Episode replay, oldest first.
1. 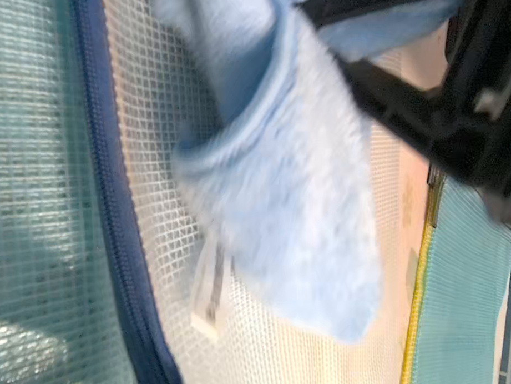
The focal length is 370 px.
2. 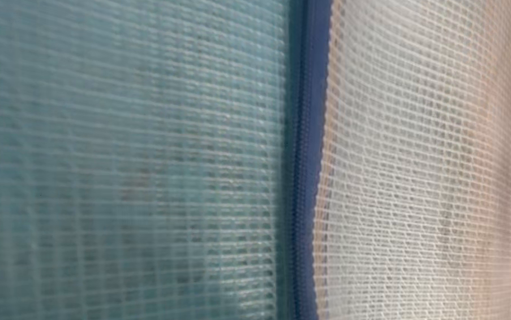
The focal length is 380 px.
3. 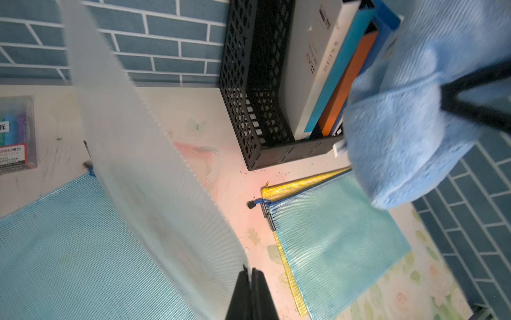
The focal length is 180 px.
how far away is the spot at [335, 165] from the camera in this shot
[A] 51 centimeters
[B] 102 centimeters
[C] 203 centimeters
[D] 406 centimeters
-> [A] 51 centimeters
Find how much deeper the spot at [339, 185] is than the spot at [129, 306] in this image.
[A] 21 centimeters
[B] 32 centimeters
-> [A] 21 centimeters
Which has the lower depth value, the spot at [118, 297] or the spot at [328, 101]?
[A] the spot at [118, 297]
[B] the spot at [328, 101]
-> [A] the spot at [118, 297]
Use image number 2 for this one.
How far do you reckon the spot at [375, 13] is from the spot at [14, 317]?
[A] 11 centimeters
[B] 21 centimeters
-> [A] 11 centimeters
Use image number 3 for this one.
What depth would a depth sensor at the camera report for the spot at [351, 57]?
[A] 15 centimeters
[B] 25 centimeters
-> [B] 25 centimeters
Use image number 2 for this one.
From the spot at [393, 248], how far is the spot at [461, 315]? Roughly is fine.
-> 5 centimeters
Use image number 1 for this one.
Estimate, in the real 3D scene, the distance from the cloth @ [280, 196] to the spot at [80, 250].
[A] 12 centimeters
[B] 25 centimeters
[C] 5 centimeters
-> [C] 5 centimeters
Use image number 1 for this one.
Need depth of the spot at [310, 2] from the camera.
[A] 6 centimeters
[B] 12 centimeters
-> [B] 12 centimeters
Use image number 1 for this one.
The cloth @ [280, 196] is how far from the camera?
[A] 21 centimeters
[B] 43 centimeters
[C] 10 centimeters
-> [C] 10 centimeters
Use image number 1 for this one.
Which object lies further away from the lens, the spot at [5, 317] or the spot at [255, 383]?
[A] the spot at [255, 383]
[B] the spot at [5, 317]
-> [A] the spot at [255, 383]
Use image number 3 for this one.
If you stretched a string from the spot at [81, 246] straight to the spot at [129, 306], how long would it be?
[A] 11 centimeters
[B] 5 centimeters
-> [A] 11 centimeters
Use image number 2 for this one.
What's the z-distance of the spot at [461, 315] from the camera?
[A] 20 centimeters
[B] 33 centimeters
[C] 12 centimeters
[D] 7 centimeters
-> [C] 12 centimeters
